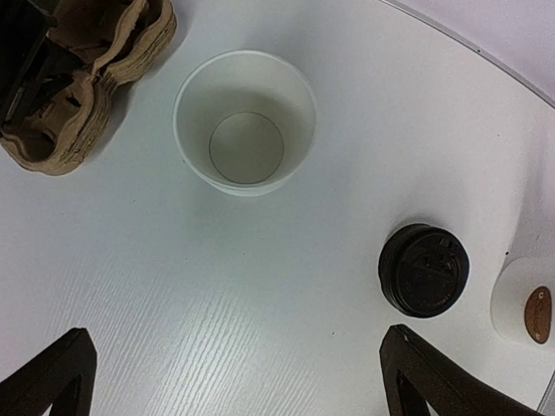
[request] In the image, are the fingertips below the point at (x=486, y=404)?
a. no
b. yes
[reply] a
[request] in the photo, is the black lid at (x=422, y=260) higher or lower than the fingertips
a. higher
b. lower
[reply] a
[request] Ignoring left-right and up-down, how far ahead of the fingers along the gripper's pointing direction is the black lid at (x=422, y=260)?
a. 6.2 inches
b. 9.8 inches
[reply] a
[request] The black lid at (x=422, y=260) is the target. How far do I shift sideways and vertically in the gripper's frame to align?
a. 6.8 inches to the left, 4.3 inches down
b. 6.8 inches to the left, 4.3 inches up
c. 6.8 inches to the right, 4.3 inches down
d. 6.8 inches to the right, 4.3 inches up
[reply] c
